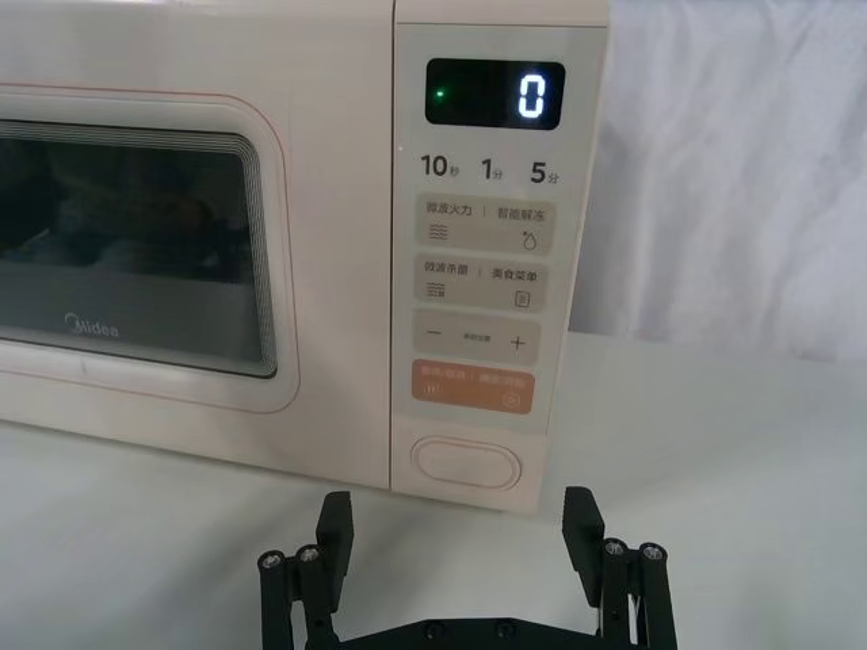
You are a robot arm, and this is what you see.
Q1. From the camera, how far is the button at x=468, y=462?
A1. approx. 28 centimeters

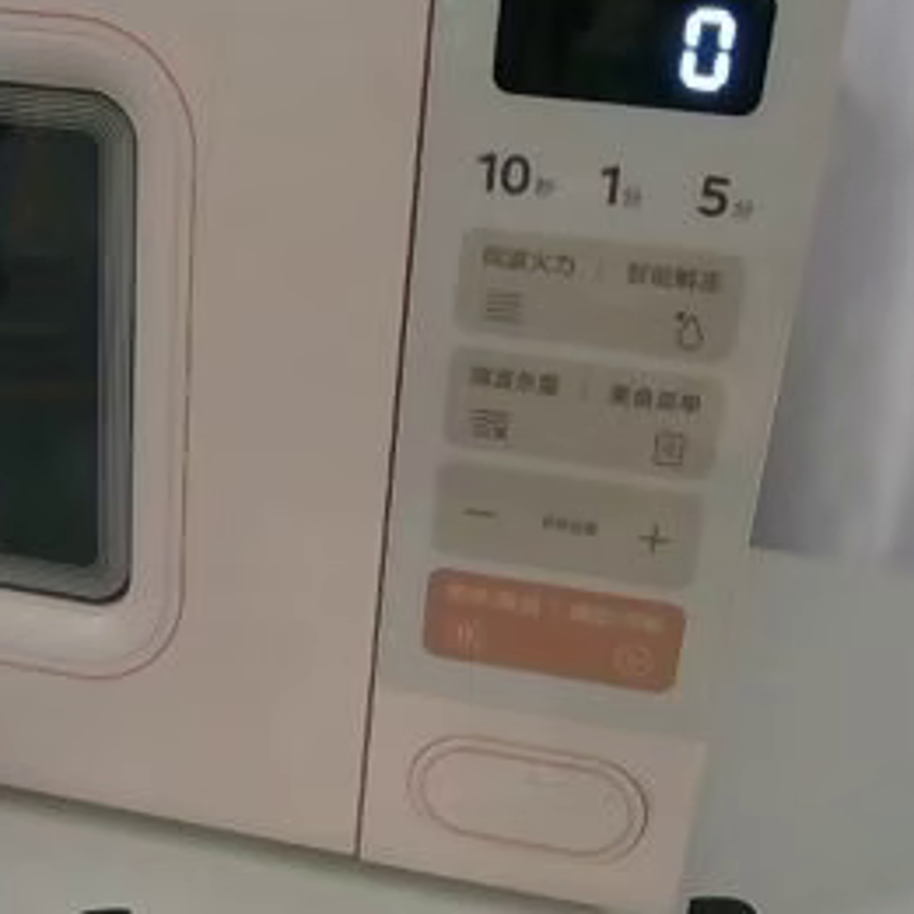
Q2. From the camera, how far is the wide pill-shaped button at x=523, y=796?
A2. approx. 34 centimeters

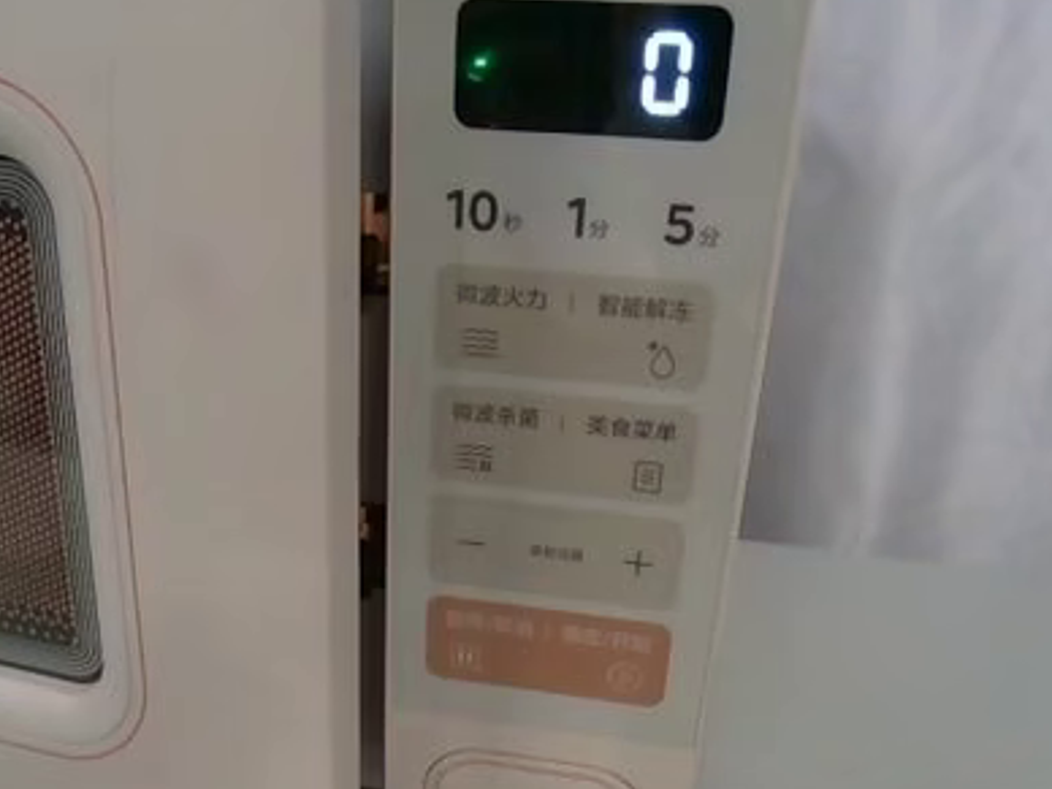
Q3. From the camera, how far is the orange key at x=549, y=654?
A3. approx. 26 centimeters

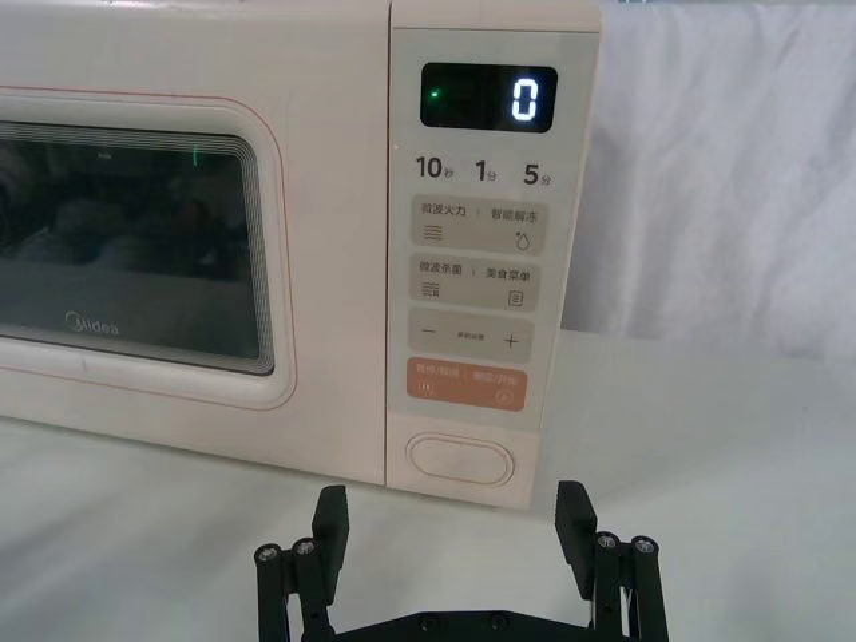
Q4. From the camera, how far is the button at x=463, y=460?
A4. approx. 28 centimeters

